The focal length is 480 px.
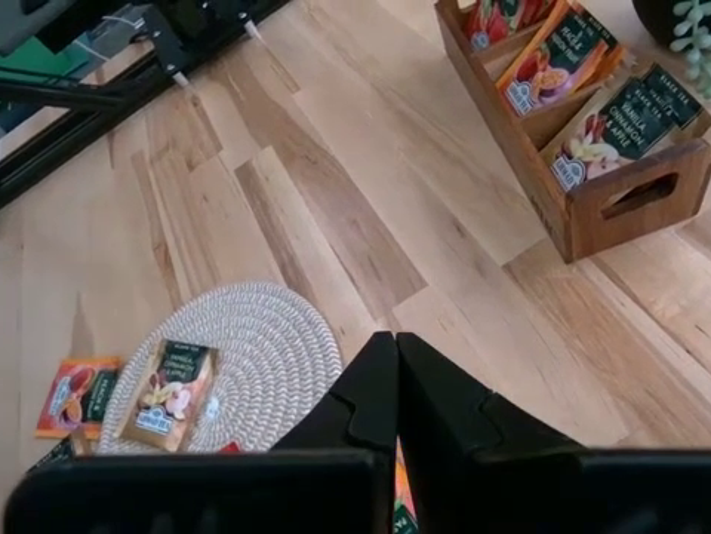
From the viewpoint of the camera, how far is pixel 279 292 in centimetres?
36.2

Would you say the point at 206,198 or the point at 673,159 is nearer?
the point at 673,159

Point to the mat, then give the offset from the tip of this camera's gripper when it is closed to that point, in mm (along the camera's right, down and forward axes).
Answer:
(261, 322), offset (-80, 23, 244)

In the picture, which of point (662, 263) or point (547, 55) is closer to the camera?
point (662, 263)

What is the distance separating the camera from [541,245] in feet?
0.999

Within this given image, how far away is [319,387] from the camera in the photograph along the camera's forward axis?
30.8 cm

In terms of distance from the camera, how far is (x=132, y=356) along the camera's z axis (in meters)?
0.394

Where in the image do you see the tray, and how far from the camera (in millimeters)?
[628, 200], 256 millimeters

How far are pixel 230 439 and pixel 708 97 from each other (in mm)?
378

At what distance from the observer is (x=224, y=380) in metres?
0.338

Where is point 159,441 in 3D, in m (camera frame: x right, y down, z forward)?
(-0.135, 0.120, 0.329)

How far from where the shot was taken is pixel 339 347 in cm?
32.4

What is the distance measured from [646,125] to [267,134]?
13.08 inches

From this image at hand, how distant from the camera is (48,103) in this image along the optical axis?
558 mm

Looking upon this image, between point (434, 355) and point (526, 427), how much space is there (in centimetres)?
3.0

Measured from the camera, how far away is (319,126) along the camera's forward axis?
17.63 inches

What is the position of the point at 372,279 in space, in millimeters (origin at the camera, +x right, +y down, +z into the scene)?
(12, 9, 341)

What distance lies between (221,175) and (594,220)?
1.123 feet

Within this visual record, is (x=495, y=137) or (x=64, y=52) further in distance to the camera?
(x=64, y=52)

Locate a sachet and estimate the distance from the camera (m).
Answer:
[169,393], 0.343 m
